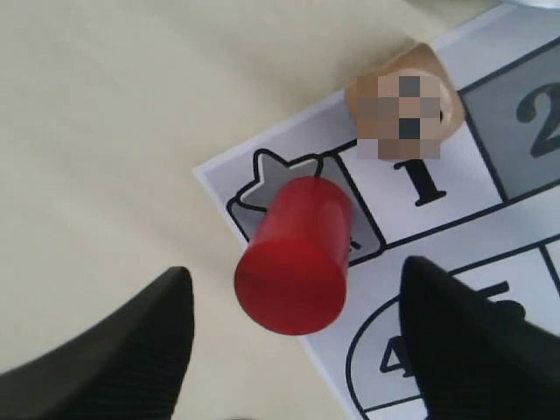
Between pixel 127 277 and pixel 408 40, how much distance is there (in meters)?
0.161

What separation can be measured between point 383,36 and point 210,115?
0.232 feet

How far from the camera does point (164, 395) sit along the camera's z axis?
9.5 cm

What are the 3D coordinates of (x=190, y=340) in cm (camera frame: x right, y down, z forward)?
(-2.3, 3.9, 11.5)

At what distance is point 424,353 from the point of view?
0.334 feet

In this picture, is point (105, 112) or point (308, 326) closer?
point (308, 326)

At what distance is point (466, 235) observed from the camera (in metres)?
0.169

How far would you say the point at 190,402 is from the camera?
23.2 centimetres

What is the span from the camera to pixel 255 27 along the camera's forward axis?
156 mm

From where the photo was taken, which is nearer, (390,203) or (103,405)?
(103,405)

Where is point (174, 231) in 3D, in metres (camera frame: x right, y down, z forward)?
(-0.047, 0.017, 0.194)

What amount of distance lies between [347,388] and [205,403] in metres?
0.077

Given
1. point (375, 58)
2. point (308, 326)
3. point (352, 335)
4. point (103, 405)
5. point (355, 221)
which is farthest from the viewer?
point (352, 335)

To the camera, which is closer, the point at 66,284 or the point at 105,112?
the point at 105,112

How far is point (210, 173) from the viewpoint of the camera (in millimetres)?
180

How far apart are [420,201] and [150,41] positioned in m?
0.120

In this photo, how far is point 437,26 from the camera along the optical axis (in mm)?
145

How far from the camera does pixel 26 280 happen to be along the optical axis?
0.219 meters

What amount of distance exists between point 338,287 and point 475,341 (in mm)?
52

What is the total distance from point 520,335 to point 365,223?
10.1cm

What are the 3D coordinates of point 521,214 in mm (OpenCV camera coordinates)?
(90, 8, 162)

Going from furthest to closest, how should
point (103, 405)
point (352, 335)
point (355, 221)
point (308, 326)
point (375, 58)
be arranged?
point (352, 335), point (355, 221), point (375, 58), point (308, 326), point (103, 405)

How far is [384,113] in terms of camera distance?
0.129m
